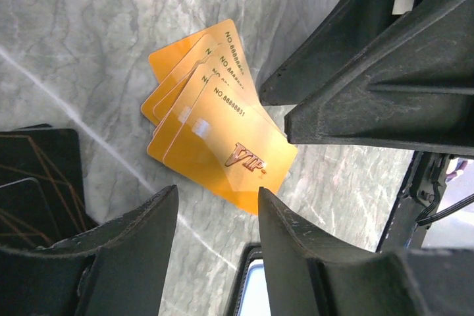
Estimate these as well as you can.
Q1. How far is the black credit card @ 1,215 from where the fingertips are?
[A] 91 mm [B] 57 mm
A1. [A] 91 mm

